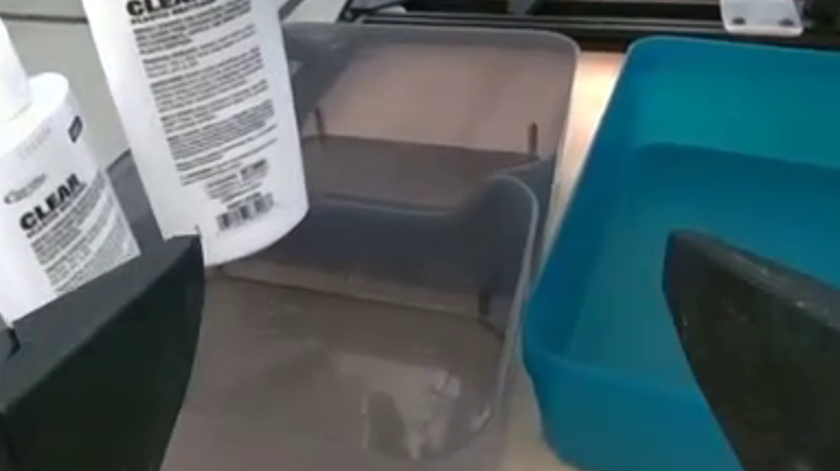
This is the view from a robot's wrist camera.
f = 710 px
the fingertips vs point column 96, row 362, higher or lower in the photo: higher
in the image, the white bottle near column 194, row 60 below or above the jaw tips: above
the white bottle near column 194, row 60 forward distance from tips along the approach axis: 7 in
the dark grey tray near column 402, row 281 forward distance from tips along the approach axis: 8 in
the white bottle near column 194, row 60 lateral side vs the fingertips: left
